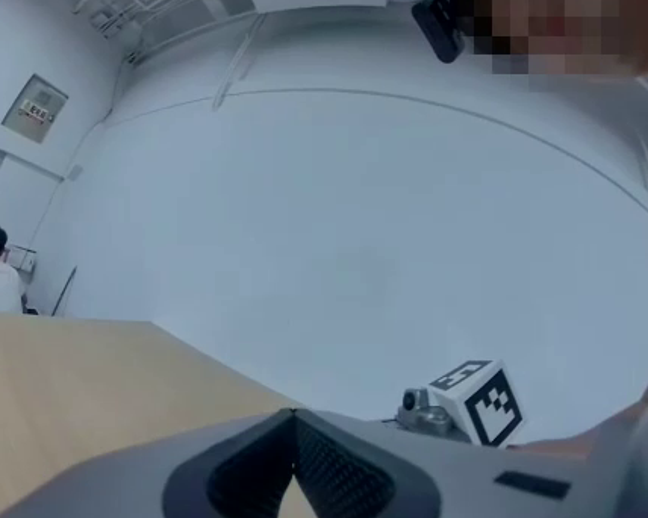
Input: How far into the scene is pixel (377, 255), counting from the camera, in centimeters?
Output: Maybe 81cm.
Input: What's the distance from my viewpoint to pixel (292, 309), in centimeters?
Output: It's 81cm away.
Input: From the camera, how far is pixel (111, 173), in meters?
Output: The camera is 1.32m from pixel (111, 173).
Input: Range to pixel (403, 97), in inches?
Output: Looks like 39in.
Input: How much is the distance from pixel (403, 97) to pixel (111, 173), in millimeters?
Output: Looks like 2027mm.
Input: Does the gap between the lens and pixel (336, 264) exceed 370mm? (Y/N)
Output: Y.
